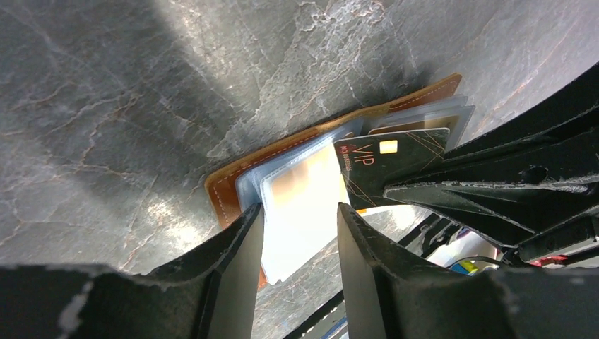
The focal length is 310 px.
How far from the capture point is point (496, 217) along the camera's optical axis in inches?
6.97

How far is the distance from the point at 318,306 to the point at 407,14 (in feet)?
0.890

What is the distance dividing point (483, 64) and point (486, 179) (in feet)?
0.363

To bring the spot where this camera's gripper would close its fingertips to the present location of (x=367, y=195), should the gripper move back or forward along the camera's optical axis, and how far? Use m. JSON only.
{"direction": "forward", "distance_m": 0.048}

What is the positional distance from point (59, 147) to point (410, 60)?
0.515ft

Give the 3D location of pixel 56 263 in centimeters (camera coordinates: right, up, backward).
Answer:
(-9.0, -3.3, -11.0)

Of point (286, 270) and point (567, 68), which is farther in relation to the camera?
point (567, 68)

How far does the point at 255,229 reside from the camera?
0.114 meters

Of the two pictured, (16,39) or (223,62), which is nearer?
(16,39)

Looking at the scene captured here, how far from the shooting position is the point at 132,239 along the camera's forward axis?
0.124 meters

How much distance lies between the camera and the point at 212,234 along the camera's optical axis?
0.151 m

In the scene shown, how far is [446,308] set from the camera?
41 mm

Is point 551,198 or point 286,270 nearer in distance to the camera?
point 551,198

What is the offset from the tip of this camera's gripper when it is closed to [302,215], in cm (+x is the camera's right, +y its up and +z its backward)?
(0.1, -0.7, -2.4)

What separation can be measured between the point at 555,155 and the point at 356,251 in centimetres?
10.2

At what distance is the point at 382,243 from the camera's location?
0.094m

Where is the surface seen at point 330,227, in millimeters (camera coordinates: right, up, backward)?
(17, -37, -201)

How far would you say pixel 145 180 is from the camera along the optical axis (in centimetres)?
11.2

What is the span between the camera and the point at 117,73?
8.7cm

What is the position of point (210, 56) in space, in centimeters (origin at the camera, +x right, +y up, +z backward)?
(-3.1, 3.7, -10.0)

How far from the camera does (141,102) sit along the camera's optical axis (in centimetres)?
9.5

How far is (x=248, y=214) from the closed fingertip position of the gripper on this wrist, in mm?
32

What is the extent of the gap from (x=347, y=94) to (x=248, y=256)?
0.298 feet

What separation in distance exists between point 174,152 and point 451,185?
0.446ft

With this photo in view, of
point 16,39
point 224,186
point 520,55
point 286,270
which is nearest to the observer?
point 16,39

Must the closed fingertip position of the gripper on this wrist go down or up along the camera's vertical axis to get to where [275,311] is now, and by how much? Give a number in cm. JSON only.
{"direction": "down", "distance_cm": 9.8}

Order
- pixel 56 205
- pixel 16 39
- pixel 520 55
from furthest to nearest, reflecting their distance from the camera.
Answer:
1. pixel 520 55
2. pixel 56 205
3. pixel 16 39
